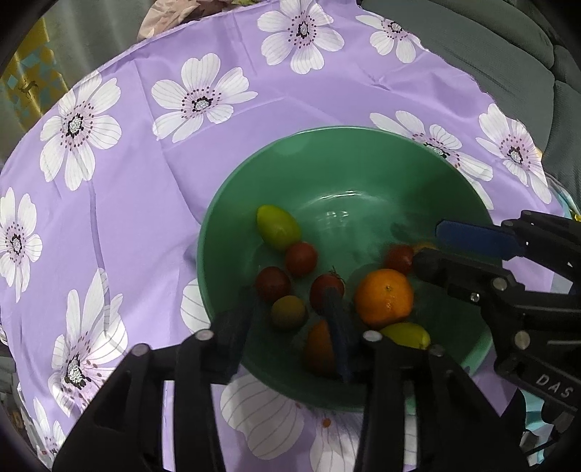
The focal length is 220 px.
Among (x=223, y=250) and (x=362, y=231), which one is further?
(x=362, y=231)

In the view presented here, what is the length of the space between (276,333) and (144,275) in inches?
5.83

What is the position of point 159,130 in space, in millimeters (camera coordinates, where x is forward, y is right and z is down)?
(360, -269, -219)

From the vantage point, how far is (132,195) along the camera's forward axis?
10.68 inches

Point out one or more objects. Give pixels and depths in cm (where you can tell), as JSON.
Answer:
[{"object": "green bowl", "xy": [290, 167], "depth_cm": 18.8}, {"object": "purple cloth", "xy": [152, 189], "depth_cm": 26.6}, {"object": "grey sofa", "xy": [490, 47]}, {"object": "yellow-green oval fruit", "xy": [277, 226], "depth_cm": 18.4}]

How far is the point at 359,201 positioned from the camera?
0.701ft

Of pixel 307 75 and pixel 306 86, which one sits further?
pixel 307 75

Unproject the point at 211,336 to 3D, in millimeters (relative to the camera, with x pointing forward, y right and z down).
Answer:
(75, -30, 38)

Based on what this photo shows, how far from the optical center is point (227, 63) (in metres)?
0.382

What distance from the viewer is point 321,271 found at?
191 millimetres

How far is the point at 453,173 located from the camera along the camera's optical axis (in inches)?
5.47

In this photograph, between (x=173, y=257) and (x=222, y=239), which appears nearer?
(x=222, y=239)

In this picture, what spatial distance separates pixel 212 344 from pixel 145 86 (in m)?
0.512

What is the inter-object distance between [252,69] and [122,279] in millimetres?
513

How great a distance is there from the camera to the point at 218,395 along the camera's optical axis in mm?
142

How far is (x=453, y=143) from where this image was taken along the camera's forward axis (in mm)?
300

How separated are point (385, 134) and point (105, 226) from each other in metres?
0.381

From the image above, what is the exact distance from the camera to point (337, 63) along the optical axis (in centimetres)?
43.7
